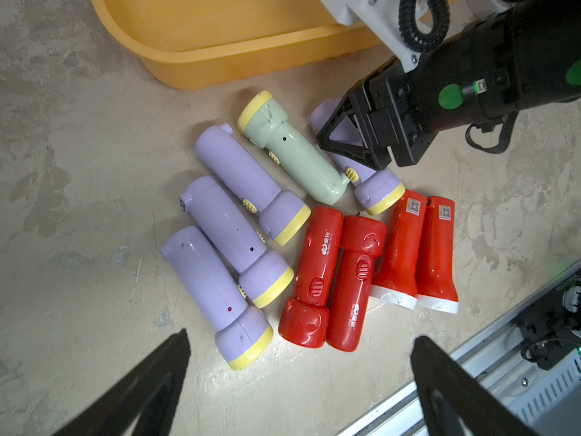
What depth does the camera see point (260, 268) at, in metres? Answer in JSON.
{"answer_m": 0.213}
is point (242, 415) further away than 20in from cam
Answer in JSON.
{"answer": false}
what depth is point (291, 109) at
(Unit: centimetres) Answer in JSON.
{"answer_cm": 26.9}
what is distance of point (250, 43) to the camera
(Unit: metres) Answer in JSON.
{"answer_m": 0.192}
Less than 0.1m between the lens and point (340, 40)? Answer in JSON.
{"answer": false}
